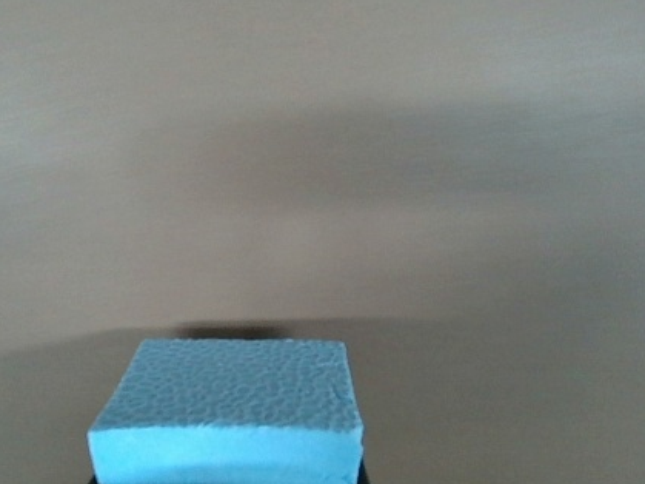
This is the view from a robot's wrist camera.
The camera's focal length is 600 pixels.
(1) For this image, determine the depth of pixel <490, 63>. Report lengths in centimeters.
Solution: Approx. 19.6 centimeters
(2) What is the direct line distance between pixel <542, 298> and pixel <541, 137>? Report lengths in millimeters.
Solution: Approx. 54 millimeters
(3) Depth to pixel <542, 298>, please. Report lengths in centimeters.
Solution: Approx. 20.9 centimeters
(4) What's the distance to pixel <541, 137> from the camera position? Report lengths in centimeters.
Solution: Approx. 20.2 centimeters
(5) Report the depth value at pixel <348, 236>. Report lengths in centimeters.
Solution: Approx. 19.6 centimeters
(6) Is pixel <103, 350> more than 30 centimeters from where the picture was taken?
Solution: Nope
